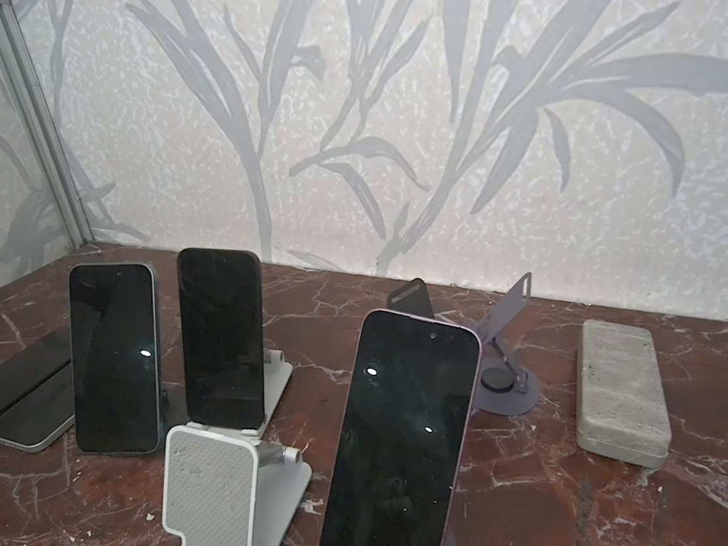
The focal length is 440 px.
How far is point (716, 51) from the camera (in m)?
0.456
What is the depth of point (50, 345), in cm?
51.0
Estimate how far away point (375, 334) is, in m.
0.253
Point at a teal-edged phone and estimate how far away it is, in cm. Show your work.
Position in the image: (115, 354)
Edges: (113, 264), (121, 454)
Size in pixels = √((121 − 113)² + (454 − 264)²) = 190 px
Physical size ≈ 14.8 cm
Depth = focal length × physical size ÷ size in pixels = 440 × 14.8 ÷ 190 = 34.3 cm
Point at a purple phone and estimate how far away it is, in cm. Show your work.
Position in the image: (400, 457)
Edges: (339, 445), (457, 470)
Size in pixels = √((457 − 339)² + (470 − 445)²) = 121 px
Physical size ≈ 6.9 cm
Depth = focal length × physical size ÷ size in pixels = 440 × 6.9 ÷ 121 = 25.1 cm
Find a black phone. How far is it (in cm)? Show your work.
Position in the image: (221, 340)
Edges: (182, 339), (263, 337)
Size in pixels = √((263 − 182)² + (339 − 337)²) = 81 px
Physical size ≈ 7.3 cm
Depth = focal length × physical size ÷ size in pixels = 440 × 7.3 ÷ 81 = 39.7 cm
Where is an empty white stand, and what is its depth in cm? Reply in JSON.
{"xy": [215, 502], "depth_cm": 27.0}
